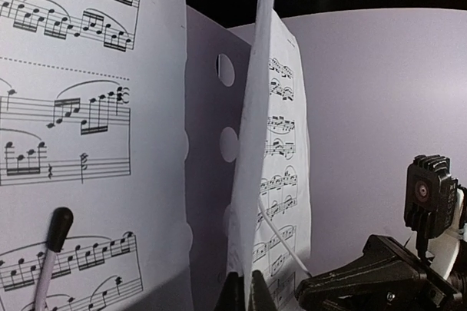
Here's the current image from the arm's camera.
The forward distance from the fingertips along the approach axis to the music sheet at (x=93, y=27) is 0.8 in.
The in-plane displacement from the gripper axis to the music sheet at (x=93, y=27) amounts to 2.0 in to the left and 3.6 in up.
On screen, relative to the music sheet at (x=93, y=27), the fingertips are lower.
